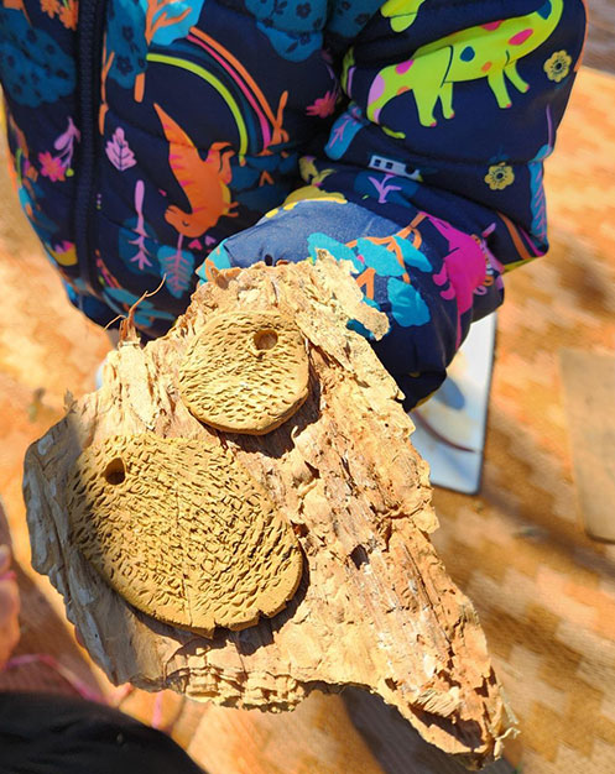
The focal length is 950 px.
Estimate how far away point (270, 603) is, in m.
0.339
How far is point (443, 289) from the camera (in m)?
0.421
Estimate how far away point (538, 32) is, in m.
0.405
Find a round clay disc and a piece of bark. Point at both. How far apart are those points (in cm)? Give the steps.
Round clay disc: pixel (181, 532), depth ≈ 34.8 cm
Piece of bark: pixel (328, 511), depth ≈ 36.0 cm
Offset in the image plane ≈ 5.5 cm
Depth offset = 36.0 − 34.8 = 1.2 cm
Total distance = √(offset in the image plane² + depth offset²) = √(5.5² + 1.2²) = 5.6 cm
